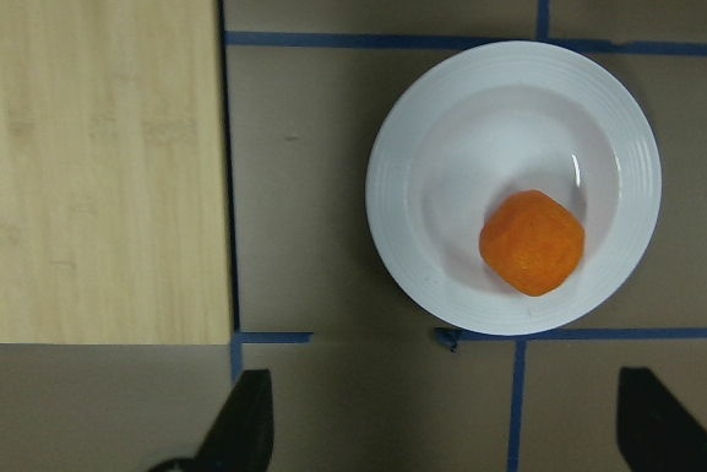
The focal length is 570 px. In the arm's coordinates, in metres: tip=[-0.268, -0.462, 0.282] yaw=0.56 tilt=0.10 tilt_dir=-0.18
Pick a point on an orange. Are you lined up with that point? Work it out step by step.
Orange: at (532, 239)
Spot straight below the gripper: (386, 193)
Error right in the image: about 0.100 m
Error up in the image: about -0.029 m
Image right, in the arm's axes = (cos(yaw), sin(yaw)) = (cos(0.56), sin(0.56)) = (0.847, 0.531)
Image up, in the arm's axes = (-sin(yaw), cos(yaw)) = (-0.531, 0.847)
Move = error right * image right + error up * image up = 0.100 * (0.847, 0.531) + (-0.029) * (-0.531, 0.847) = (0.100, 0.029) m
Goal = tip + move = (-0.268, -0.462) + (0.100, 0.029) = (-0.168, -0.433) m
Distance to move = sqrt(0.100^2 + 0.029^2) = 0.104 m
Lined up (within 0.02 m)? 0.104 >= 0.02, so no
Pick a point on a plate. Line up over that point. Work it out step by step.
Plate: at (510, 117)
Spot straight below the gripper: (386, 193)
Error right in the image: about 0.097 m
Error up in the image: about 0.053 m
Image right, in the arm's axes = (cos(yaw), sin(yaw)) = (cos(0.56), sin(0.56)) = (0.847, 0.531)
Image up, in the arm's axes = (-sin(yaw), cos(yaw)) = (-0.531, 0.847)
Move = error right * image right + error up * image up = 0.097 * (0.847, 0.531) + 0.053 * (-0.531, 0.847) = (0.054, 0.096) m
Goal = tip + move = (-0.268, -0.462) + (0.054, 0.096) = (-0.214, -0.366) m
Distance to move = sqrt(0.054^2 + 0.096^2) = 0.110 m
Lined up already (within 0.02 m)? 0.110 >= 0.02, so no
